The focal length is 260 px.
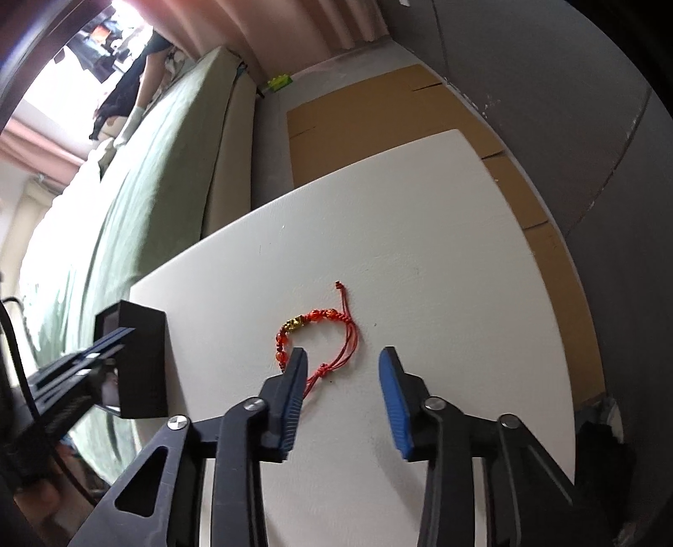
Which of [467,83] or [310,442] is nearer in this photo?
[310,442]

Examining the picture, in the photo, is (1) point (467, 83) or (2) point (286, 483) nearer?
(2) point (286, 483)

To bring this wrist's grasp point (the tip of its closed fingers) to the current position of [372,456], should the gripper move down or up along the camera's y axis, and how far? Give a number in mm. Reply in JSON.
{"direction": "down", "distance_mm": 61}

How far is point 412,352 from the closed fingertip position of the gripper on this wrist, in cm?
3.9

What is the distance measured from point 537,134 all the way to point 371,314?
63.9cm

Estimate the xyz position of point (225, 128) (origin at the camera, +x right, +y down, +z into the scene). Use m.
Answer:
(-0.375, -0.525, 0.671)

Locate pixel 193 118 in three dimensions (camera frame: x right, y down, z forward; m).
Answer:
(-0.410, -0.476, 0.522)

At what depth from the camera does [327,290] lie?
168 millimetres

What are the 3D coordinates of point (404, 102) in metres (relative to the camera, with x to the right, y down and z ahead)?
(0.235, -0.689, 0.755)

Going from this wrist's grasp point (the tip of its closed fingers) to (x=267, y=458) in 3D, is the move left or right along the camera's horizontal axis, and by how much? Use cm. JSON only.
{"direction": "left", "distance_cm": 2.3}

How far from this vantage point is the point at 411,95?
752 millimetres

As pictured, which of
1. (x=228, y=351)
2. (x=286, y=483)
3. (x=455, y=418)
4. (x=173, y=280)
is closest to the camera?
(x=455, y=418)

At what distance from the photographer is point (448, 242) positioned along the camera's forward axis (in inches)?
5.64

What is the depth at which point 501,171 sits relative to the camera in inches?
22.14

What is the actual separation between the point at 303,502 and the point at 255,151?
1.171 metres

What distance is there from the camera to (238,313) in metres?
0.193

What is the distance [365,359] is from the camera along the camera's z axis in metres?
0.147

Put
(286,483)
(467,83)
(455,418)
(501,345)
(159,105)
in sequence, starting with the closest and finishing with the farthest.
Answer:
1. (455,418)
2. (501,345)
3. (286,483)
4. (467,83)
5. (159,105)

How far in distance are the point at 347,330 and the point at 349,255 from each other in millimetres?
49

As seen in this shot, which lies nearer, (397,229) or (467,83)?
(397,229)

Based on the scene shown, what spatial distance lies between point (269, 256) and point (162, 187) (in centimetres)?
40.3

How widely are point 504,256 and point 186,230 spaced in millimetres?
522

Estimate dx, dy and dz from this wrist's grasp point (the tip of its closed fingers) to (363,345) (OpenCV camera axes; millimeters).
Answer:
(13, -4, 20)

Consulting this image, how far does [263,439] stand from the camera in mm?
65

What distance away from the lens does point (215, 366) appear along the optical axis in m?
0.189

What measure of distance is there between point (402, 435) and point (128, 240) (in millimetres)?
510

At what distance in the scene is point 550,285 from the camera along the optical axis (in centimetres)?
45.4
